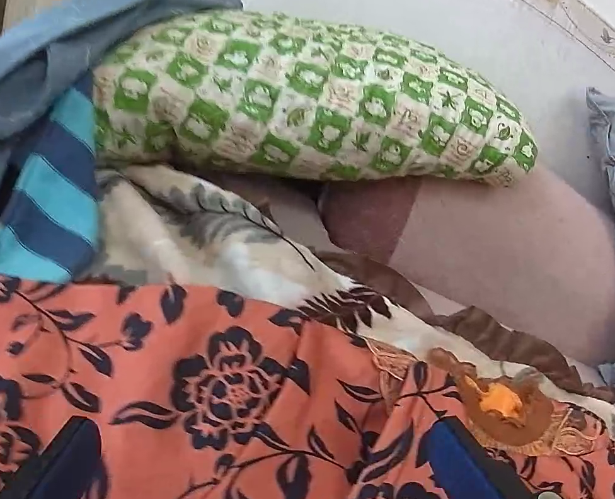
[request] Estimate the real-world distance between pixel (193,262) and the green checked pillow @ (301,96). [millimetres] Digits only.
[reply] 197
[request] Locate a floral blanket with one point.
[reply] (187,228)
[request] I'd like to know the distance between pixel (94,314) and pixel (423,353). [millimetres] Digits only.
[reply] 264
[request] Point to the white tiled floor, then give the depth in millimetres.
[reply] not in frame
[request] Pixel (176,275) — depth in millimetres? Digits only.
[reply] 251
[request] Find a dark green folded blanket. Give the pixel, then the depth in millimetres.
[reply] can't see any dark green folded blanket
